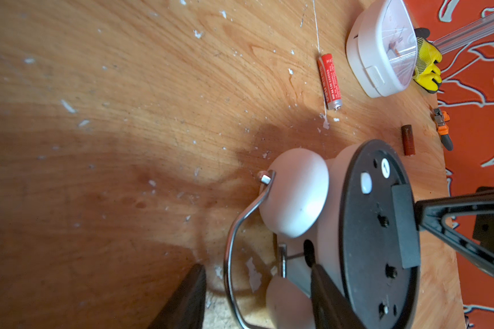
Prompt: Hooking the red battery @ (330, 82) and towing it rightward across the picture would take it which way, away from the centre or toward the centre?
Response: away from the centre

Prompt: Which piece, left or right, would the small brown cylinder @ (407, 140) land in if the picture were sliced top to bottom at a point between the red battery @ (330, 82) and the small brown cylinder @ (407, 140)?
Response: right

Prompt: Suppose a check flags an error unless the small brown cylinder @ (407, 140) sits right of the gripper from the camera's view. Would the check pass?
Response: yes

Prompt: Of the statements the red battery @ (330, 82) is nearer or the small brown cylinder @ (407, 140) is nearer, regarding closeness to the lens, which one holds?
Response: the red battery is nearer

